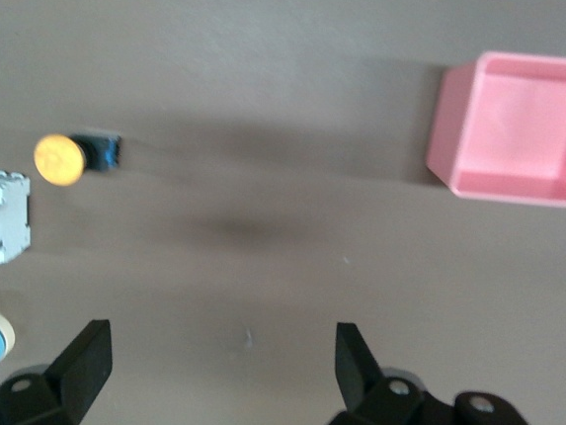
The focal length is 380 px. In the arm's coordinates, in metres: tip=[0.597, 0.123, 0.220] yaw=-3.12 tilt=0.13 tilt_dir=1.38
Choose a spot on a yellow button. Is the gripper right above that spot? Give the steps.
Yellow button: pixel (59, 160)
Spot straight below the gripper: (245, 199)
Gap right in the picture: about -0.141 m
Gap up in the picture: about 0.053 m
Picture right, in the arm's axes = (cos(yaw), sin(yaw)) = (cos(-3.12), sin(-3.12)) = (-1.000, -0.022)
Picture up, in the arm's axes = (-sin(yaw), cos(yaw)) = (0.022, -1.000)
Move = gap right * picture right + gap up * picture up = -0.141 * (-1.000, -0.022) + 0.053 * (0.022, -1.000) = (0.142, -0.050) m
Target = tip + move = (0.597, 0.123) + (0.142, -0.050) = (0.739, 0.073) m
Distance to move = sqrt(0.142^2 + (-0.050)^2) = 0.151 m
Lined up (within 0.02 m)? 0.151 >= 0.02, so no
